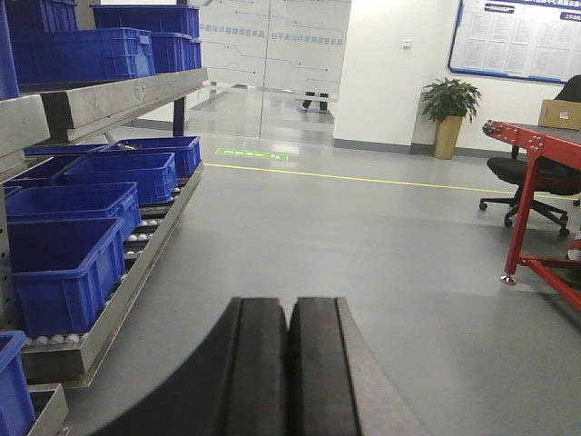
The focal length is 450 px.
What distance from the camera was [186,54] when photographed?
2.038 meters

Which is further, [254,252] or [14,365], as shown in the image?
[254,252]

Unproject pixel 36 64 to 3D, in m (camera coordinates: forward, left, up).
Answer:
(1.380, 0.765, 0.416)

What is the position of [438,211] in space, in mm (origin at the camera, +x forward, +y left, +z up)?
(3407, -1179, -99)

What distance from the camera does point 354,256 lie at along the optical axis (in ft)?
8.184

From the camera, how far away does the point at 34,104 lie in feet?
2.370

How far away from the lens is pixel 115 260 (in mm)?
1257

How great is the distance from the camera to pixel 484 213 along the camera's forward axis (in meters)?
3.475

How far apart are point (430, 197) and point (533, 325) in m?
1.871

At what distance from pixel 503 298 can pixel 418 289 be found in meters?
0.402

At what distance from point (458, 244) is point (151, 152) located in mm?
1927

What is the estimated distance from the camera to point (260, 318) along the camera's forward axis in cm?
10.4

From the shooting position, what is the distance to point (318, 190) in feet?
12.106

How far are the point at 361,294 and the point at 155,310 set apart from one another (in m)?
0.933

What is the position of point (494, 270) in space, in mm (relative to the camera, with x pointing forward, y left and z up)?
(2486, -1169, -400)

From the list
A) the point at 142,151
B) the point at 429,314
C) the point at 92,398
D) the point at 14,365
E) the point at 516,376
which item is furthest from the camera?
the point at 142,151

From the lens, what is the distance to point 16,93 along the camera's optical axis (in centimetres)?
69.0

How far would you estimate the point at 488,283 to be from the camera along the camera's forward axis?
2.319 metres

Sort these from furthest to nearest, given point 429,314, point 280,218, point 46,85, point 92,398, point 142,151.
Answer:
1. point 280,218
2. point 142,151
3. point 429,314
4. point 92,398
5. point 46,85

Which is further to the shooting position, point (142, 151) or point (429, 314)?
point (142, 151)

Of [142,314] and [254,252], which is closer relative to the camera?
[142,314]

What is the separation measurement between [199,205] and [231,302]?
9.856 ft

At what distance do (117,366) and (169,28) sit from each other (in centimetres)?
157.1
